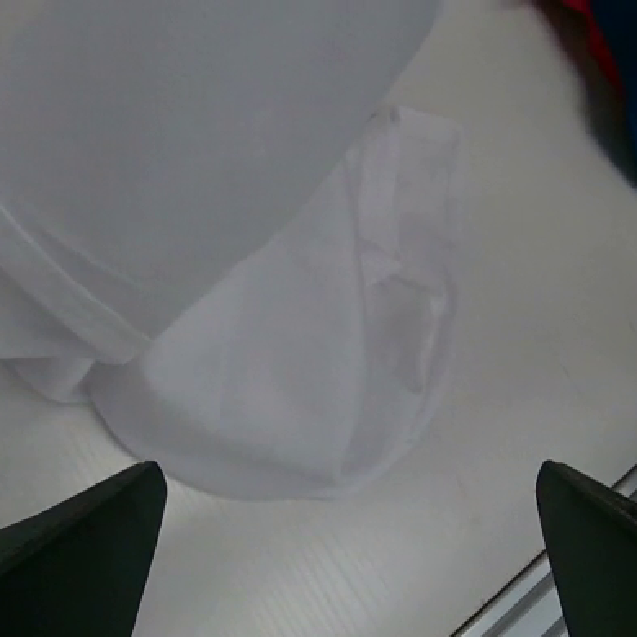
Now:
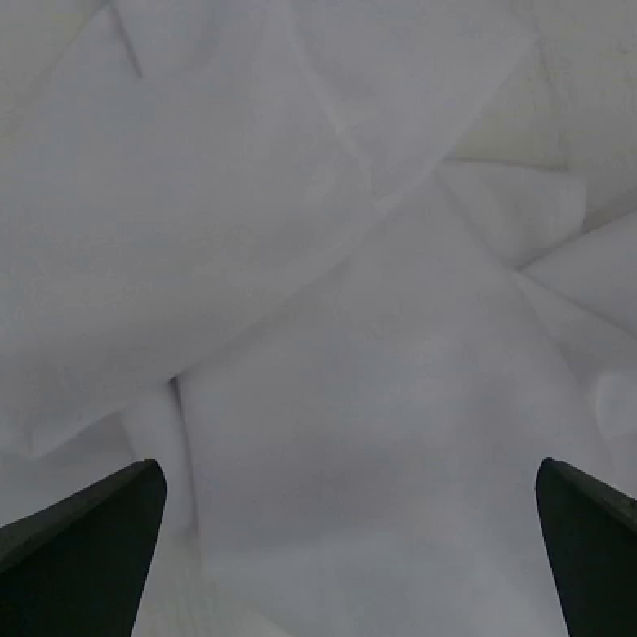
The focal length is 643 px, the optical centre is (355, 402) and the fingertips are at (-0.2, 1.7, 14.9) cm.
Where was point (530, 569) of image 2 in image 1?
[340, 400]
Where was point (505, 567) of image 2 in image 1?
[323, 399]
